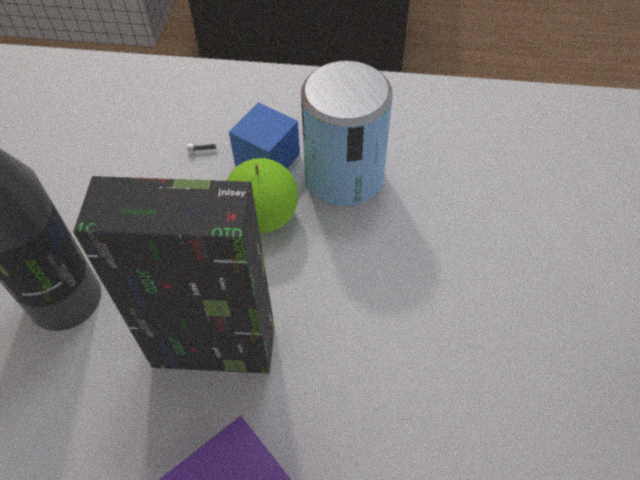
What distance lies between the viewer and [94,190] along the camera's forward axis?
357 mm

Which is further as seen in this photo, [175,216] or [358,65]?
[358,65]

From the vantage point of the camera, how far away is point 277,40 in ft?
4.933

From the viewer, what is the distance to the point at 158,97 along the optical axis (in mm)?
664

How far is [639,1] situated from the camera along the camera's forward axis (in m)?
1.806

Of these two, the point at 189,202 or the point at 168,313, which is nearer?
the point at 189,202

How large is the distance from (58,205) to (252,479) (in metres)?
0.327

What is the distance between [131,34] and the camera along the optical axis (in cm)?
169.6

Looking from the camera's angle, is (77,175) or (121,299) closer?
(121,299)

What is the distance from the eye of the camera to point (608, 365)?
48.8 centimetres

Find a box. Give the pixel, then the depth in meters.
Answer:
[182,269], 0.367 meters

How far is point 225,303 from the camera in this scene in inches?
15.68

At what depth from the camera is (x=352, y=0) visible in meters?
1.390

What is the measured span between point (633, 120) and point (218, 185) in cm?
47.1

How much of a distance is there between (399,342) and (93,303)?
24.9cm

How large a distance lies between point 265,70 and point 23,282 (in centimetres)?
35.2

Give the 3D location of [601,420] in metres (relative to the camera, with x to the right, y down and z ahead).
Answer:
(0.206, 0.132, 0.464)

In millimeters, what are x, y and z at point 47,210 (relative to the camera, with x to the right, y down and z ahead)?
(-184, -20, 429)
